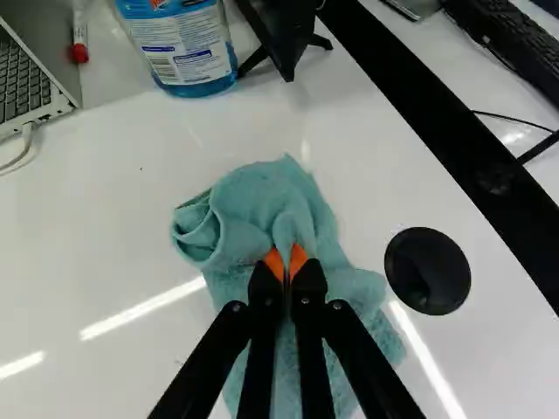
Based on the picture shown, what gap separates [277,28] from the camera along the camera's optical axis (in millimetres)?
209

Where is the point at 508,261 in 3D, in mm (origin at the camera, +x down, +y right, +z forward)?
(48, 240, 221)

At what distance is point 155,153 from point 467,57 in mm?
475

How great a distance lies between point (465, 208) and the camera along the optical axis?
240 mm

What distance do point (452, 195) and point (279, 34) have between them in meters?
0.262

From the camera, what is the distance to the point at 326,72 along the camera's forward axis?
306 millimetres

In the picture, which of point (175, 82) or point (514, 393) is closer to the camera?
point (514, 393)

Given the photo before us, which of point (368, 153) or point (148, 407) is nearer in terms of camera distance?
point (148, 407)

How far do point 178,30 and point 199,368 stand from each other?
29.6 centimetres

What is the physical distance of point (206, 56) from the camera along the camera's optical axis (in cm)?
24.2

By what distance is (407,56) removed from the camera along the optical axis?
31.6 centimetres

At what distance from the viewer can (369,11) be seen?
13.49 inches

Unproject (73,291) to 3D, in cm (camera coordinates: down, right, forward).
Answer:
(7.6, -21.7, 20.7)

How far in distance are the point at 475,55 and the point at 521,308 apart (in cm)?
36.5

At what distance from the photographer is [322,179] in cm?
25.1

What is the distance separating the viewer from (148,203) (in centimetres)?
23.9

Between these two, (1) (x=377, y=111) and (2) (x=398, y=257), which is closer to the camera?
(2) (x=398, y=257)
